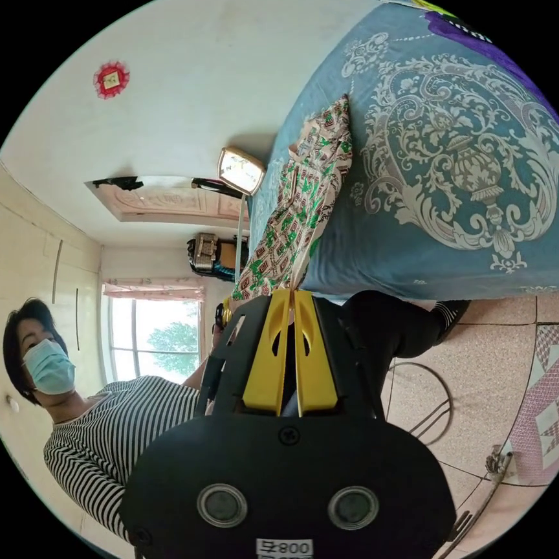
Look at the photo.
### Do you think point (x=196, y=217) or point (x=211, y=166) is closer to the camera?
point (x=211, y=166)

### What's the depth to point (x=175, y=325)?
328 centimetres

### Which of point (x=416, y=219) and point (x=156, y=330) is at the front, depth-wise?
point (x=416, y=219)

